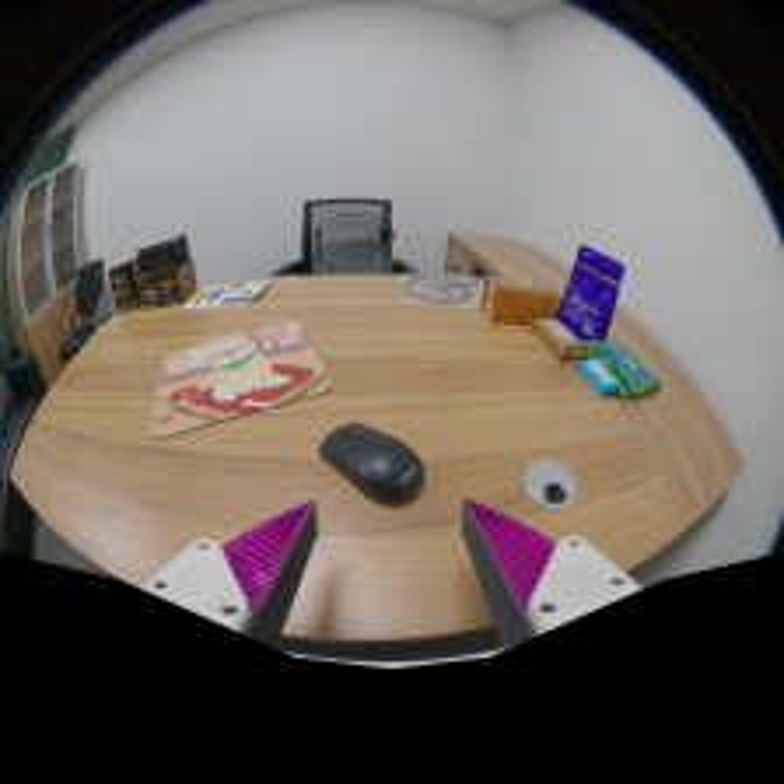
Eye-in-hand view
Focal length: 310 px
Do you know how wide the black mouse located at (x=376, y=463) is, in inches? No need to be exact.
2 inches

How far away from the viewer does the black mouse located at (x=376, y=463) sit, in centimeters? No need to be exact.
27 centimeters

